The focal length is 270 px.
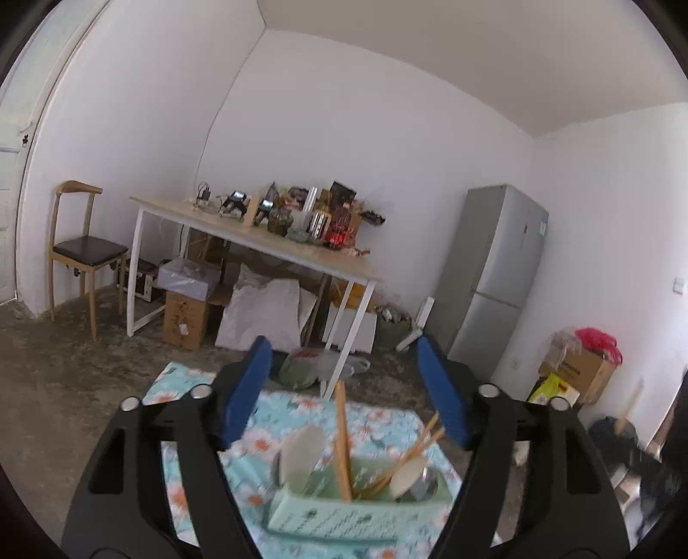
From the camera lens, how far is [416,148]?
2189 mm

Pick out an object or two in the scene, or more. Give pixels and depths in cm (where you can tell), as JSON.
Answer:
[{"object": "pale spoon", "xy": [303, 447], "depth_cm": 21.3}, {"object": "green basket", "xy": [344, 514]}, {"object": "chopstick", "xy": [343, 439]}]

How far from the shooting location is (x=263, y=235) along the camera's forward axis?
3.615 feet

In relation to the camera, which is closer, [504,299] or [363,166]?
[504,299]

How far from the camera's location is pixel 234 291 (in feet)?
4.25

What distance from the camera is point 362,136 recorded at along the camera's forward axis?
6.998ft

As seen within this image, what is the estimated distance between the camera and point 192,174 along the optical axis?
6.696 feet

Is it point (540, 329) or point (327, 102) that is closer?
point (540, 329)

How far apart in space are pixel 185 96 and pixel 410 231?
2.26 m

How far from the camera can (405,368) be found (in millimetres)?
1950

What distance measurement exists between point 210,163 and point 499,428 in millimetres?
2619

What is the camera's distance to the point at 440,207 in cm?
229.4

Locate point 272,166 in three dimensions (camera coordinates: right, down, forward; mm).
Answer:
(-634, -931, 2106)

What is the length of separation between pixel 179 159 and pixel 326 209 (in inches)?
53.61

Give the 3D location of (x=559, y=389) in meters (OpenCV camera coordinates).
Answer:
(1.213, 0.659, 1.020)

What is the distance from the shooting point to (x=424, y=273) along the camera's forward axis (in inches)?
93.21

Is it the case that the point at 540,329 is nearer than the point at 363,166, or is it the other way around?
the point at 540,329

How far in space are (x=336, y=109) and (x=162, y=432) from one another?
254.4cm
